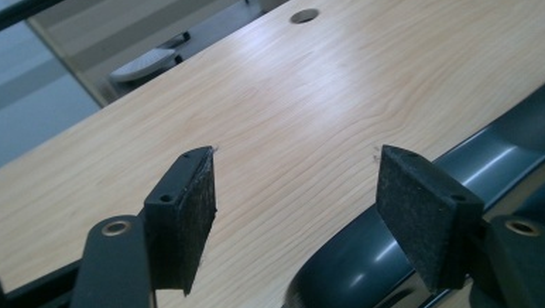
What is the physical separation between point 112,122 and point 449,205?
0.478 meters

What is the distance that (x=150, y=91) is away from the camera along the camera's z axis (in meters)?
0.483

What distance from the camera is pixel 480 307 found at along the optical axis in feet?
0.210

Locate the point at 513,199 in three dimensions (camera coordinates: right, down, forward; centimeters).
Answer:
(9.8, 1.9, 12.7)

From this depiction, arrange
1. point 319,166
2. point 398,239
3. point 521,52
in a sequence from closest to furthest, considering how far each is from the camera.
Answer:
point 398,239
point 319,166
point 521,52

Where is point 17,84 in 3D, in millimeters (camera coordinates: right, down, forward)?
(-974, -267, 1133)

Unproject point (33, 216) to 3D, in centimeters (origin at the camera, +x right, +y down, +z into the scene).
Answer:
(-28.7, 7.5, 35.7)

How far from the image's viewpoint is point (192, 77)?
0.475m

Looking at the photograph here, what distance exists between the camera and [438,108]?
292 mm

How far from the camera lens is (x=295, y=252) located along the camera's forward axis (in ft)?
0.777

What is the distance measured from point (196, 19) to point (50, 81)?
70.6 cm

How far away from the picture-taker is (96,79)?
1.339 m

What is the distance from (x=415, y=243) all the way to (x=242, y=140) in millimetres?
271

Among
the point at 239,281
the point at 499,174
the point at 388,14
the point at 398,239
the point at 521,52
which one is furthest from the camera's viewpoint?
the point at 388,14

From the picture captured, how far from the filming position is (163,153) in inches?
14.44

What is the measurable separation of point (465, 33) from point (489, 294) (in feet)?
1.247

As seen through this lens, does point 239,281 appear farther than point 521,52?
No

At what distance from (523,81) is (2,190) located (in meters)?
0.633

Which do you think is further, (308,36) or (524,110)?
(308,36)

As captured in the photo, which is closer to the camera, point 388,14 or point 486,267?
point 486,267

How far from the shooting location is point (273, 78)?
40.8cm

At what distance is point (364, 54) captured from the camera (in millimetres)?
384

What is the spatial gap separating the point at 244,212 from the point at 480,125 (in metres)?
0.218
